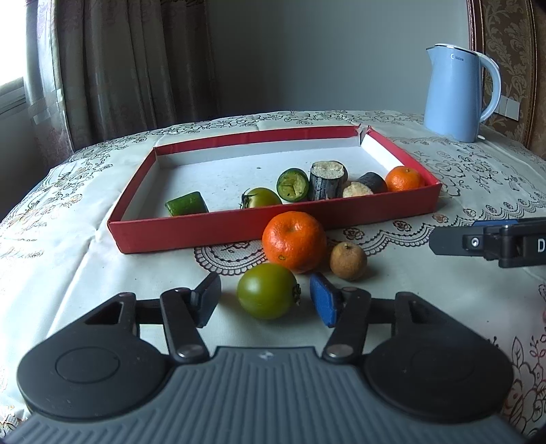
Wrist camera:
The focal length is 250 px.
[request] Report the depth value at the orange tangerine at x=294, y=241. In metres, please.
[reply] Approx. 0.162 m
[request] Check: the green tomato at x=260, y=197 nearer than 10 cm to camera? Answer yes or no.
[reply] No
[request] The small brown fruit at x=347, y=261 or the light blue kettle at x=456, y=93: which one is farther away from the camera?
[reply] The light blue kettle
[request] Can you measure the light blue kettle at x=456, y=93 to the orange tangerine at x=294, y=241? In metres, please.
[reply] Approx. 0.561 m
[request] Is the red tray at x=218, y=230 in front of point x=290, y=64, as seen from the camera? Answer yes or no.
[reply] Yes
